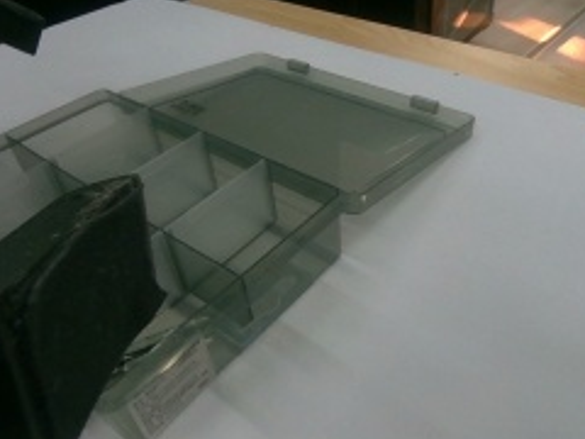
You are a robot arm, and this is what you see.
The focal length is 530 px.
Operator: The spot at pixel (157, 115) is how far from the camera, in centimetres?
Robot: I'd say 31.9cm.
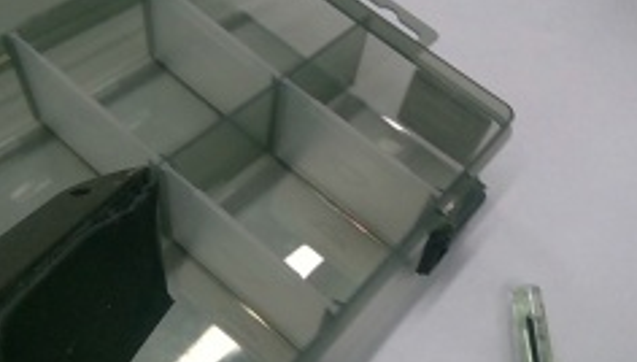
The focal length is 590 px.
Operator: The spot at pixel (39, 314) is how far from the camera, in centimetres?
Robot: I'd say 6.8cm.
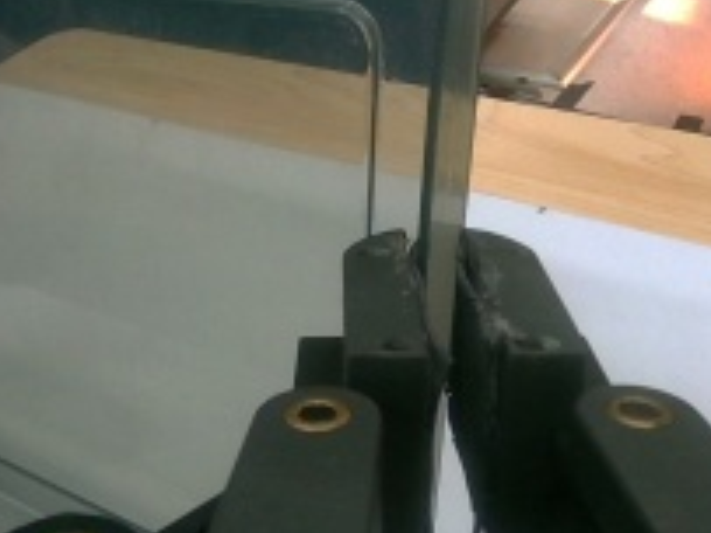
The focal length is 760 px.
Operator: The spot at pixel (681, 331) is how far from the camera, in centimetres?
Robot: I'd say 23.5cm.
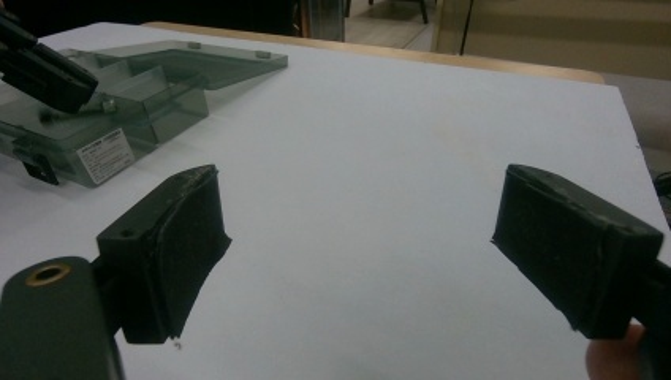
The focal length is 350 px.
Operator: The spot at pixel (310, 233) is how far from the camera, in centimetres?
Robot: I'd say 20.5cm.
